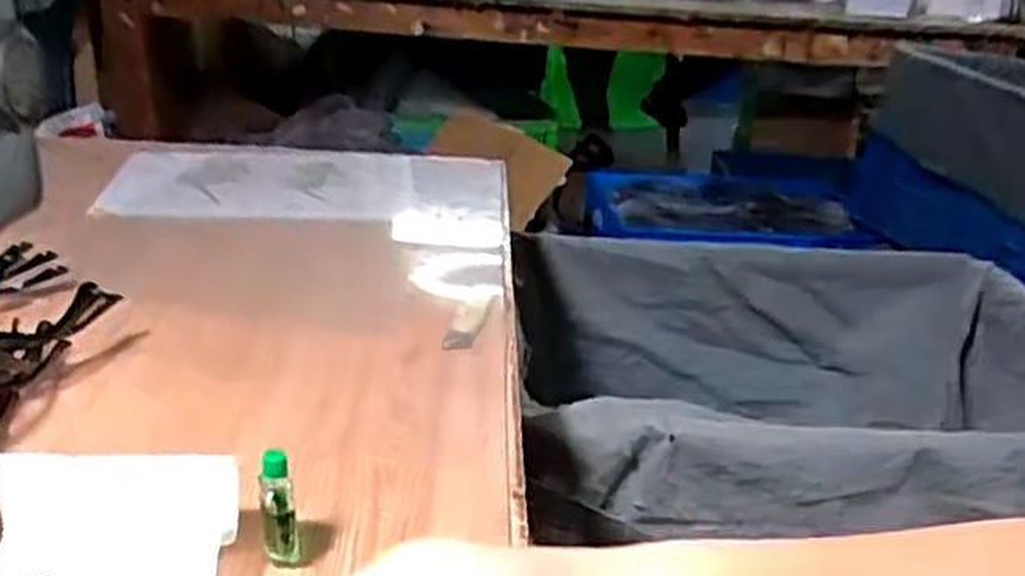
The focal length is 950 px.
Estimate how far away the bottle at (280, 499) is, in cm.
43.0
